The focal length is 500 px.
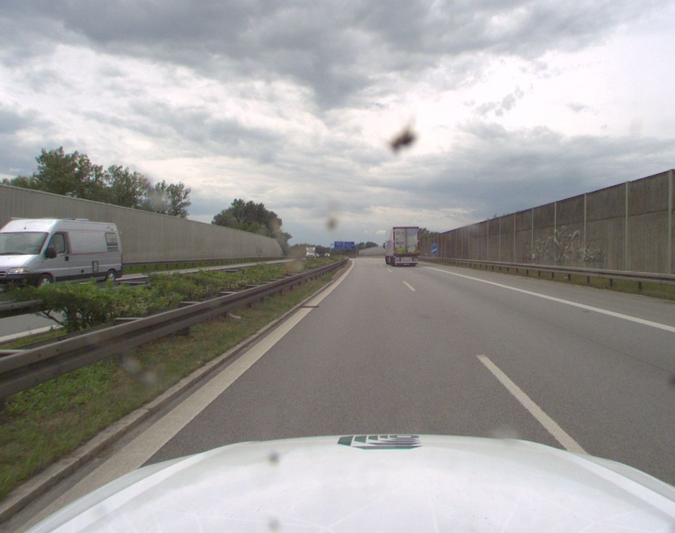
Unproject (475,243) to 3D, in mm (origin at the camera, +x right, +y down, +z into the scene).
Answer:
(14047, -2287, 49144)

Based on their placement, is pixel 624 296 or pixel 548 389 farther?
pixel 624 296

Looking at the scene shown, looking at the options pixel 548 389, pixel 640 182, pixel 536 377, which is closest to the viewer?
pixel 548 389

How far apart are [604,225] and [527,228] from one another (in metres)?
11.1

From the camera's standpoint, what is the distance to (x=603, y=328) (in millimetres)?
9043

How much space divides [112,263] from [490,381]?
1666 centimetres

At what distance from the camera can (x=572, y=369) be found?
6023 mm

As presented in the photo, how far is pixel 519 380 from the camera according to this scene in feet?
18.5

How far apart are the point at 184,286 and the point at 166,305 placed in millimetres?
2055

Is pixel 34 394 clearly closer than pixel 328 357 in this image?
Yes

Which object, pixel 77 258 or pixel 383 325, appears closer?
pixel 383 325

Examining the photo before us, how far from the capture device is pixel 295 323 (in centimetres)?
1103

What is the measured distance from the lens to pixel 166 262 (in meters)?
38.9

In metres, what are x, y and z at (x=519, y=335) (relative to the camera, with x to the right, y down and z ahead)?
(3.28, 1.21, 8.73)

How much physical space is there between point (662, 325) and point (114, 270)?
17.6 m

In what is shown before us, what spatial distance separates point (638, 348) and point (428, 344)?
312 centimetres

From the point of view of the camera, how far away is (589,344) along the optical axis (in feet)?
24.8

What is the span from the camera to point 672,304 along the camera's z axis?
12448 millimetres

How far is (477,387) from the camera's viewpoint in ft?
18.0

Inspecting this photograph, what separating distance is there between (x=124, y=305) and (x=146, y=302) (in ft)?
0.97

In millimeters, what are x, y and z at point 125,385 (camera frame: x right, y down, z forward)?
(-2227, 1239, 5509)

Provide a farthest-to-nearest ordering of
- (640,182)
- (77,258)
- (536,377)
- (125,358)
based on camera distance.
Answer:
(640,182) → (77,258) → (125,358) → (536,377)

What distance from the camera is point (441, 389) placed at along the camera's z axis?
5502mm
